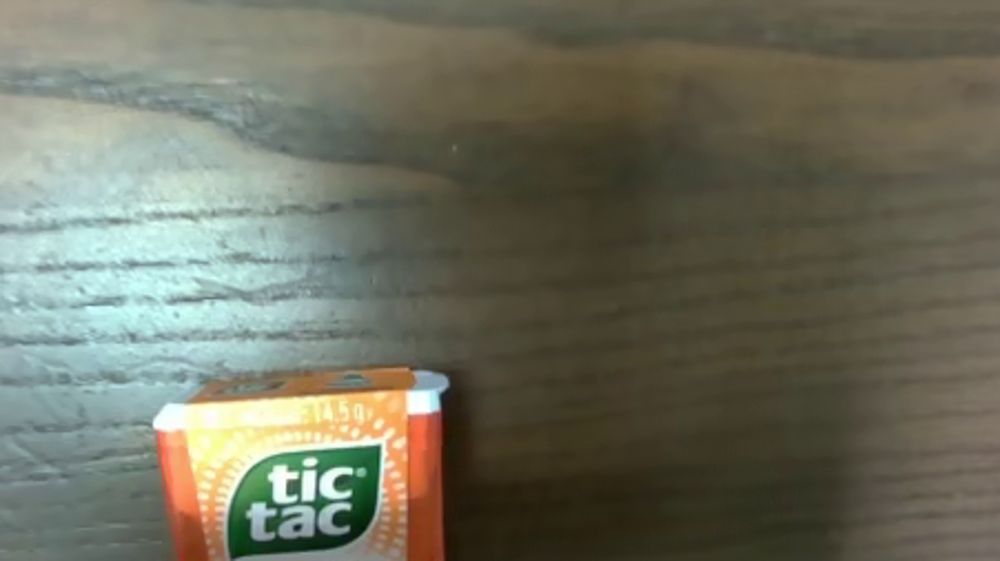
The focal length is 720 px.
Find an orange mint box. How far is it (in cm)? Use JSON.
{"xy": [302, 468], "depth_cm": 9.3}
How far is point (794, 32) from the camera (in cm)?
11.3
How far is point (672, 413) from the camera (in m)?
0.118
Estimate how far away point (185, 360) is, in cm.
10.7
